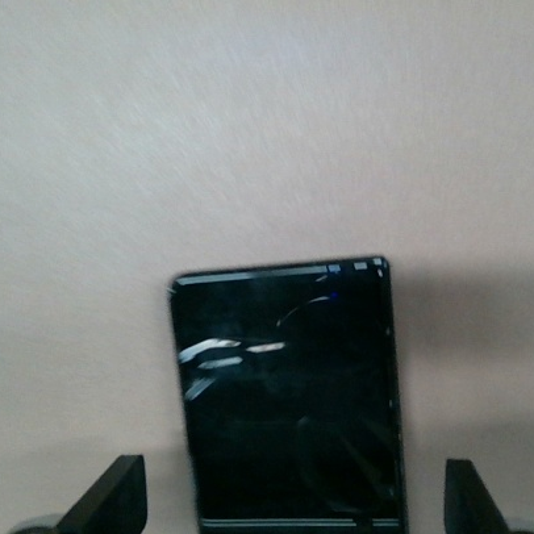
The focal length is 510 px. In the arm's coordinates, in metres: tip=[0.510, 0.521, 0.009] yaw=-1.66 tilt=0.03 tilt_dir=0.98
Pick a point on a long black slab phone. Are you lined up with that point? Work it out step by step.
Long black slab phone: pixel (292, 429)
Spot straight below the gripper: (302, 460)
Gap right in the image ≈ -0.003 m
Gap up in the image ≈ 0.011 m
Image right, in the arm's axes = (cos(yaw), sin(yaw)) = (cos(-1.66), sin(-1.66)) = (-0.089, -0.996)
Image up, in the arm's axes = (-sin(yaw), cos(yaw)) = (0.996, -0.089)
Move = gap right × image right + gap up × image up = -0.003 × (-0.089, -0.996) + 0.011 × (0.996, -0.089) = (0.011, 0.002) m
Target = tip + move = (0.510, 0.521) + (0.011, 0.002) = (0.521, 0.523) m
Length of the move = √(0.011² + 0.002²) = 0.011 m
Lined up (within 0.02 m)? 0.011 < 0.02, so yes
